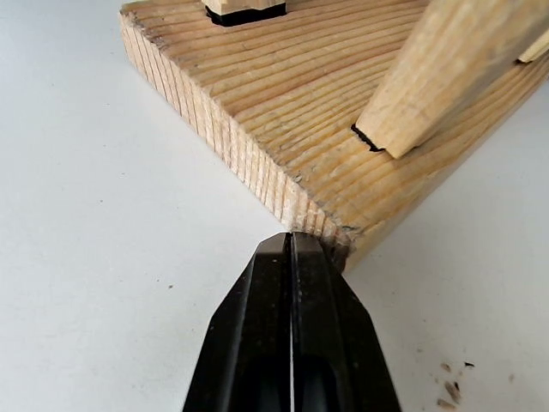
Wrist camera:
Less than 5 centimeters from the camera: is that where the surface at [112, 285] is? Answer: no
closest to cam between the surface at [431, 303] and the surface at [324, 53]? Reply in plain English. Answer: Of the surface at [431, 303] and the surface at [324, 53], nearest the camera position is the surface at [431, 303].
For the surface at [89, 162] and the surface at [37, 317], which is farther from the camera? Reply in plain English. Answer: Of the surface at [89, 162] and the surface at [37, 317], the camera is farther from the surface at [89, 162].
